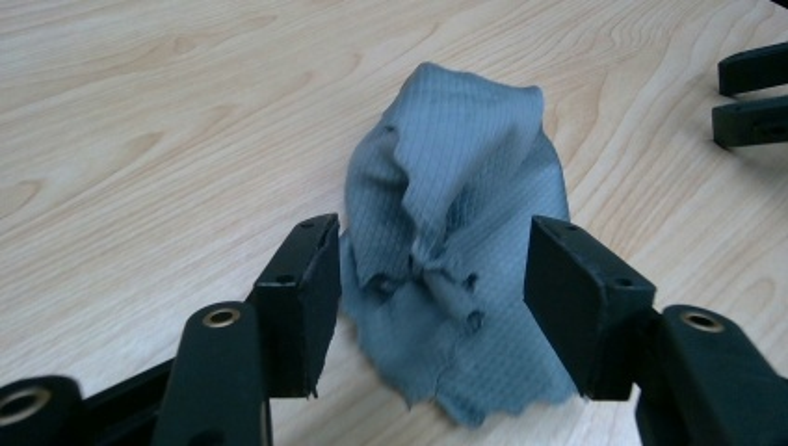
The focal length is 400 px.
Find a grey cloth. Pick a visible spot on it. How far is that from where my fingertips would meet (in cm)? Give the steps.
Where the fingertips would meet: pixel (428, 250), depth ≈ 11.4 cm
Grey cloth: pixel (456, 173), depth ≈ 11.9 cm
Ahead = object depth - fingertip depth = 11.9 - 11.4 = 0.5 cm
Right of the fingertips ≈ 0.9 cm
Down from the fingertips ≈ -2.2 cm
Total distance = √(ahead² + right² + down²) = √(0.5² + 0.9² + (-2.2)²) = 2.4 cm
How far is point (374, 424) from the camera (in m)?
0.134
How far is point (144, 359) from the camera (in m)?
0.137
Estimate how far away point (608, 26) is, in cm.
28.7
